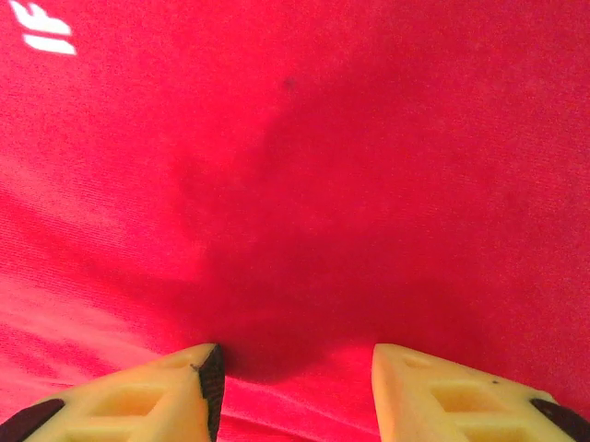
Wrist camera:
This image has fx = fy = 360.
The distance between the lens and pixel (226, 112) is 7 cm.
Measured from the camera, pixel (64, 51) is 6 cm away.
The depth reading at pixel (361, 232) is 7 cm.
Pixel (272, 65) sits 6 cm from the camera.
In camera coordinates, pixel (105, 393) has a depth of 7 cm.
